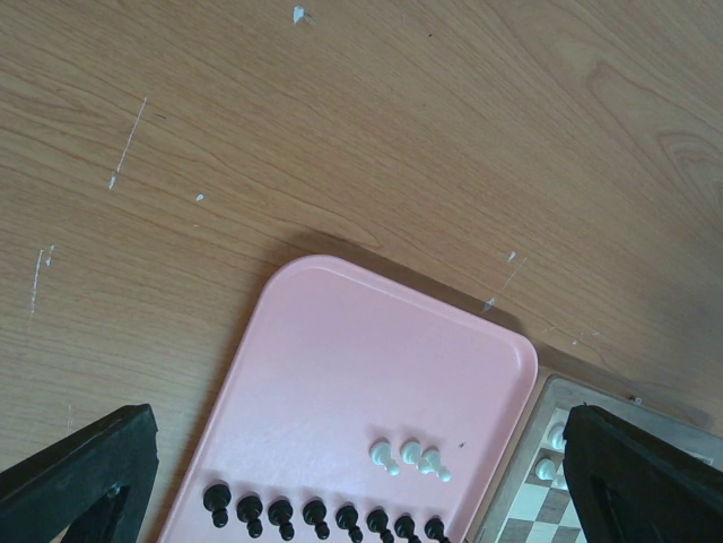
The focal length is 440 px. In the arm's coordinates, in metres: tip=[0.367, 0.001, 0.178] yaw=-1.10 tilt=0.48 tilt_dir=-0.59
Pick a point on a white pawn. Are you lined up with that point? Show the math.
White pawn: at (380, 453)
Where the gripper would land: (238, 281)
Error right in the image ≈ 0.084 m
Error up in the image ≈ -0.124 m
Image right, in the arm's axes = (cos(yaw), sin(yaw)) = (cos(-1.10), sin(-1.10)) = (0.454, -0.891)
Image up, in the arm's axes = (-sin(yaw), cos(yaw)) = (0.891, 0.454)
Move = error right × image right + error up × image up = 0.084 × (0.454, -0.891) + (-0.124) × (0.891, 0.454) = (-0.072, -0.131) m
New position = tip + move = (0.367, 0.001) + (-0.072, -0.131) = (0.295, -0.130) m
Distance to move = √((-0.072)² + (-0.131)²) = 0.149 m
Lined up (within 0.02 m)? 0.149 ≥ 0.02, so no
